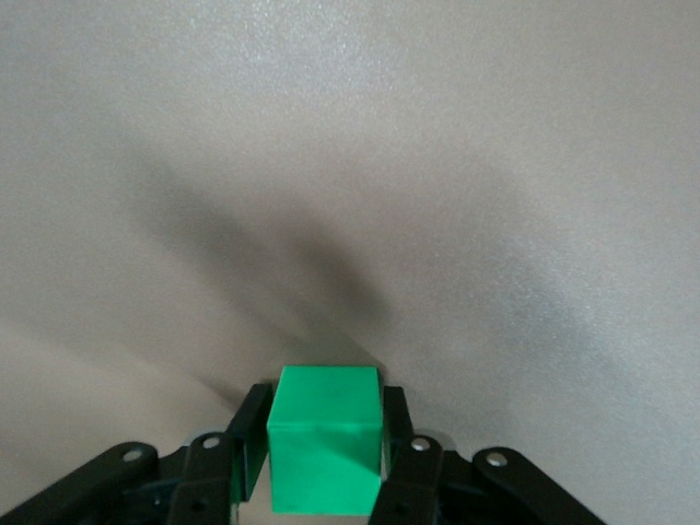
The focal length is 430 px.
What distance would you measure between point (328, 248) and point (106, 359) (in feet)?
0.297

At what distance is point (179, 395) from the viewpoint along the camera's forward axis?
15.6 cm

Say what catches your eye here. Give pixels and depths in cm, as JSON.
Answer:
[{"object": "green cube", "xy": [326, 453], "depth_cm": 11.8}]

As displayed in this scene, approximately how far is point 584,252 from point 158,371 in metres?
0.155

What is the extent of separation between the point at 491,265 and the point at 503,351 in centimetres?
3.2

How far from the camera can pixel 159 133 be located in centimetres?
13.4

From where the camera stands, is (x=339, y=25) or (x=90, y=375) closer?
(x=339, y=25)

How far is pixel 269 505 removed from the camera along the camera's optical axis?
170 millimetres

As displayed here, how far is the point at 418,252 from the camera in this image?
0.142 meters

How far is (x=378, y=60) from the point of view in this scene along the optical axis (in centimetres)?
12.7

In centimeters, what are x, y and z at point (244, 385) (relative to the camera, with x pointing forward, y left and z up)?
(15.7, 4.0, -4.4)

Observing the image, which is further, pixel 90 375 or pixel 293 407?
pixel 90 375

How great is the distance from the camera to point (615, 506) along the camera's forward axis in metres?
0.165

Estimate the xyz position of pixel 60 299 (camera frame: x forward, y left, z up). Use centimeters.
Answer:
(14.7, 10.2, -1.1)

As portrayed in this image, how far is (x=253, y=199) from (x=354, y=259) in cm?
3.9

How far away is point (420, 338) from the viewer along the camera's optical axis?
0.493 feet

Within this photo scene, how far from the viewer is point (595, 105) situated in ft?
0.424
